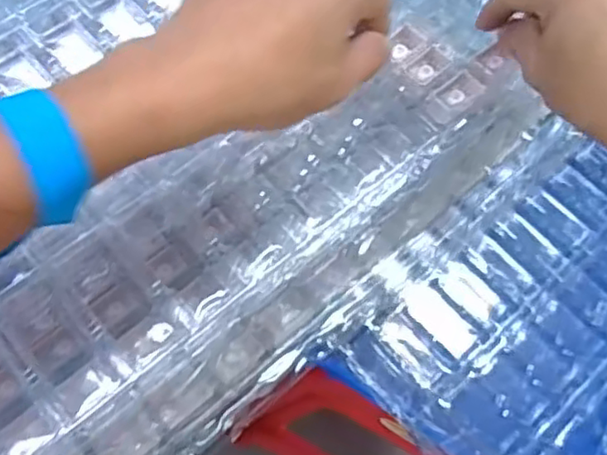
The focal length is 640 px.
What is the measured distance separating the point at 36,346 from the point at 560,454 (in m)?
0.46

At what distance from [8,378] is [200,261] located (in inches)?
5.78

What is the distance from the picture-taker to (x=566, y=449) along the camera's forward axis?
2.053ft

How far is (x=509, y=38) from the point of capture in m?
0.45

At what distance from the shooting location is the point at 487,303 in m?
0.67

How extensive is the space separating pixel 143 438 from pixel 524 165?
1.598 ft

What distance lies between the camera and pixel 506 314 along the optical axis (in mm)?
667

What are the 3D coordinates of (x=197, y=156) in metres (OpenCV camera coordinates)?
(-0.076, -0.050, 0.444)

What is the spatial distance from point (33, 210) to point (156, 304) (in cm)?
21.7

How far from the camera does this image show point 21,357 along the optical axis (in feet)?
1.28

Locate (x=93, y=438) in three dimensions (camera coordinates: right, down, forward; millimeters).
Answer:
(-124, 124, 364)

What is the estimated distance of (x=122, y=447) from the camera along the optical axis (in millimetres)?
372

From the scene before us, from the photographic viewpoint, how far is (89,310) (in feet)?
1.31

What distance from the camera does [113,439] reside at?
370mm

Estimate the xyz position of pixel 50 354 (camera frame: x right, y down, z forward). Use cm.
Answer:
(-16.6, 8.4, 40.0)

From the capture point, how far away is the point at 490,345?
2.126ft
